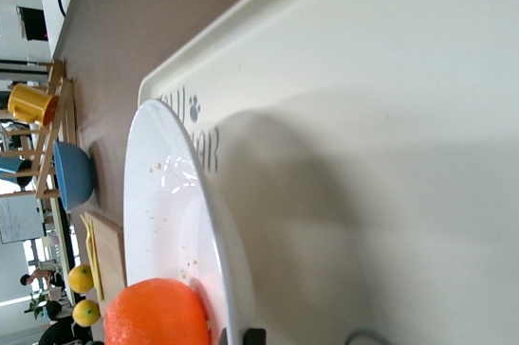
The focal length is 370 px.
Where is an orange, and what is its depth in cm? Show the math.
Position in the image: (155, 322)
Edge pixels: (106, 339), (207, 329)
Size in the image = sqrt((207 - 106)^2 + (339 - 329)^2) = 101 px
Actual size ≈ 5.8 cm
Distance = focal length * actual size / size in the image = 370 * 5.8 / 101 = 21.2 cm
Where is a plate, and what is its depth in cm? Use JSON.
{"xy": [182, 235], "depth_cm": 25.9}
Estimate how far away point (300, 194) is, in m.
0.19
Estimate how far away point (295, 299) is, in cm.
20.4
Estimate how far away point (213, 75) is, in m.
0.24
